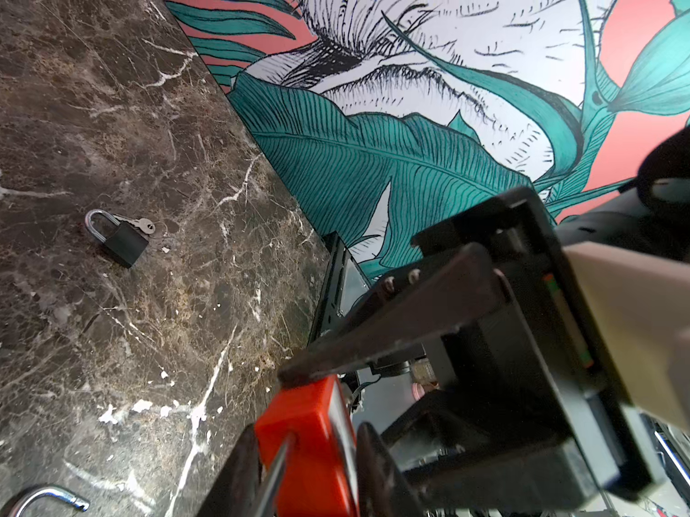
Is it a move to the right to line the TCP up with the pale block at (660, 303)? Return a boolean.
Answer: True
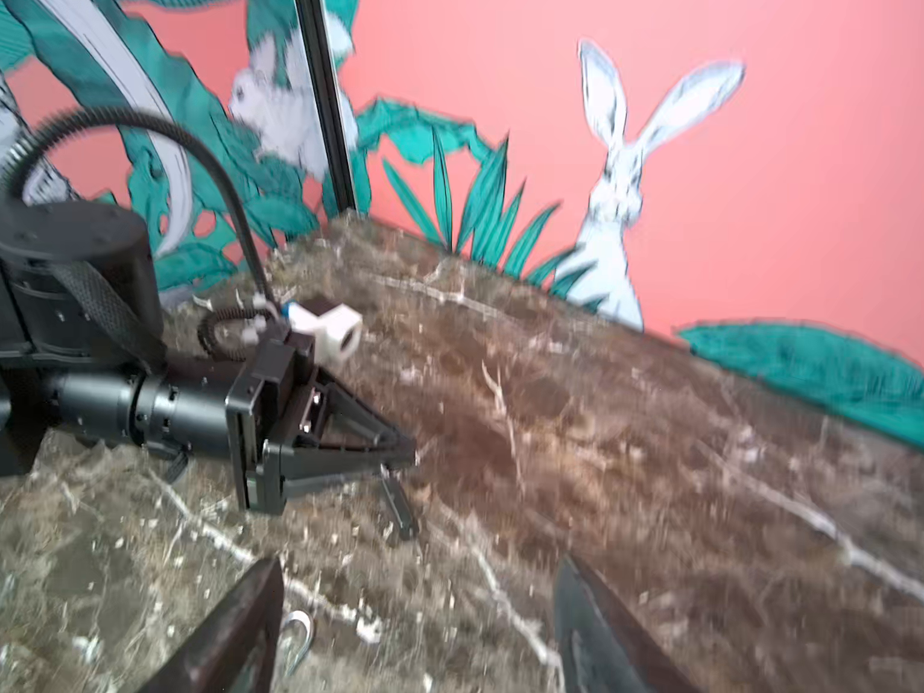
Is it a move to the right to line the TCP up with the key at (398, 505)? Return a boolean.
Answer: False
